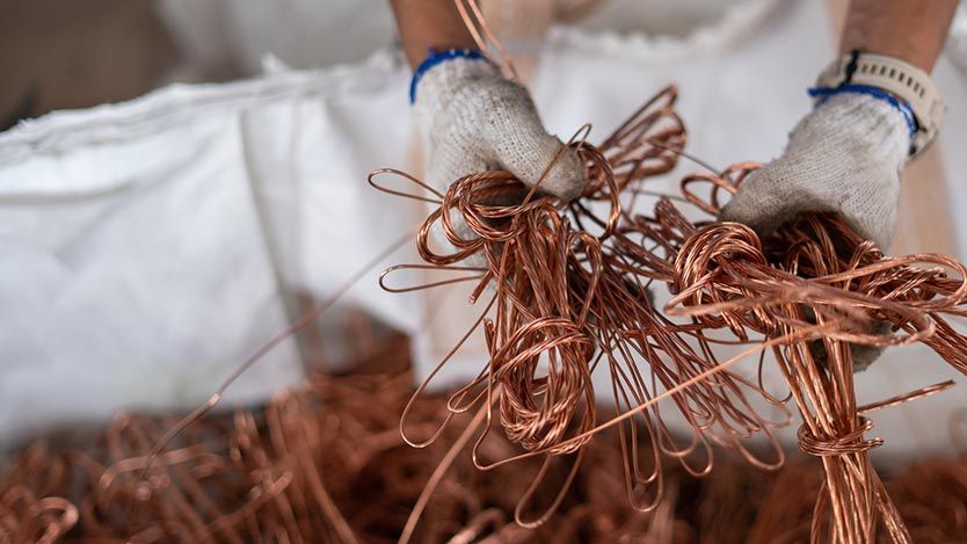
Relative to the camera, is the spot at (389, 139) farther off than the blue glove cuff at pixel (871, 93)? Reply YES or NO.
YES
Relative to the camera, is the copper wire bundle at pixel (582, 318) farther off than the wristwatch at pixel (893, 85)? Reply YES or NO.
NO
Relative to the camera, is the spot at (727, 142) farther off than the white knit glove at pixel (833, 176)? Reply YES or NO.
YES
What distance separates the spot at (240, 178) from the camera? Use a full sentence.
In camera coordinates, the spot at (240, 178) has a depth of 0.955m.
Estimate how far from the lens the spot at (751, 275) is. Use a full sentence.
The depth of the spot at (751, 275) is 0.619m.
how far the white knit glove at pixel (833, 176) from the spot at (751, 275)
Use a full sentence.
In the real scene, the white knit glove at pixel (833, 176) and the spot at (751, 275) are separated by 0.100m, point to point.
